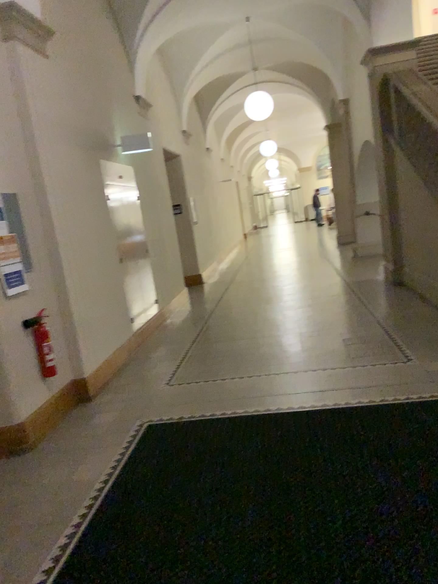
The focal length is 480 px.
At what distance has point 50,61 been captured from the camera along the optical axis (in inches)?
171

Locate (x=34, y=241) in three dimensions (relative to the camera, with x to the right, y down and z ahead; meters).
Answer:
(-1.48, -0.35, 3.91)

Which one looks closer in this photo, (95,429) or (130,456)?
(130,456)

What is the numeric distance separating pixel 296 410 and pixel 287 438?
40 centimetres

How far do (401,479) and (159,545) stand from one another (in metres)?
1.22

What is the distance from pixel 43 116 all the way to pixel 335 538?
383 cm

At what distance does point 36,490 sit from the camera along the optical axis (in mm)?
2820

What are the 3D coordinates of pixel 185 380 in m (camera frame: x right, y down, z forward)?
(-0.30, 0.85, 4.31)

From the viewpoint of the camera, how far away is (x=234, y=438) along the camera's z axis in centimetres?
311

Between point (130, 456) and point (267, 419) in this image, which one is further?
point (267, 419)

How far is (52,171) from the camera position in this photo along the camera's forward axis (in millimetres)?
4195

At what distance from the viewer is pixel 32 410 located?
11.8 ft

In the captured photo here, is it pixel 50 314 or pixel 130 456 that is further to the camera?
pixel 50 314

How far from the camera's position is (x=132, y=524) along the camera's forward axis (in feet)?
7.75

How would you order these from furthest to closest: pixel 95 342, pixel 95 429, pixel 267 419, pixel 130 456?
pixel 95 342 > pixel 95 429 > pixel 267 419 > pixel 130 456

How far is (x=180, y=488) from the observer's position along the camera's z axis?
2.63 metres

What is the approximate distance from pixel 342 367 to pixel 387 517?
77.5 inches

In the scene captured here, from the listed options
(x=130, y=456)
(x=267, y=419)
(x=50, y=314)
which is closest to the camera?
(x=130, y=456)

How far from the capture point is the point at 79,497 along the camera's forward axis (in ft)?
8.73

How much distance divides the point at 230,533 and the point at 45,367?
211cm

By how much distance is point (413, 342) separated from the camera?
4.39 m

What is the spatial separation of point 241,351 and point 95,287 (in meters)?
1.60

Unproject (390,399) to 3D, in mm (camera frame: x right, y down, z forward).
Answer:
(1184, 782, 3326)
